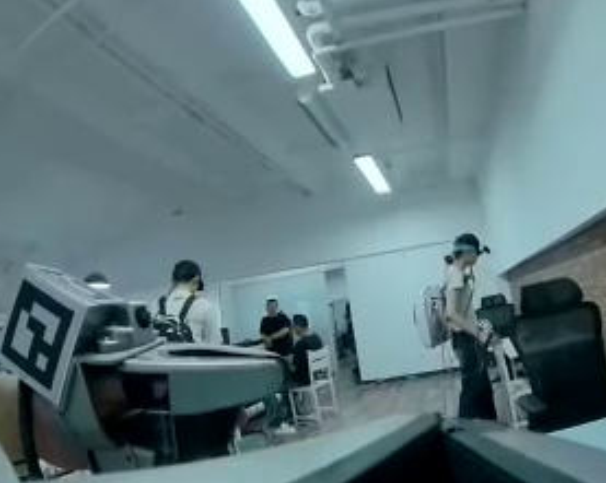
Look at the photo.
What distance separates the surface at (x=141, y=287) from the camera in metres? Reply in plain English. It's about 4.85 m away.
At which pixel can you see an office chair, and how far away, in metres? (x=572, y=344), 1.16 m
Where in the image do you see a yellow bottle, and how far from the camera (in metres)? I can't see the yellow bottle here.
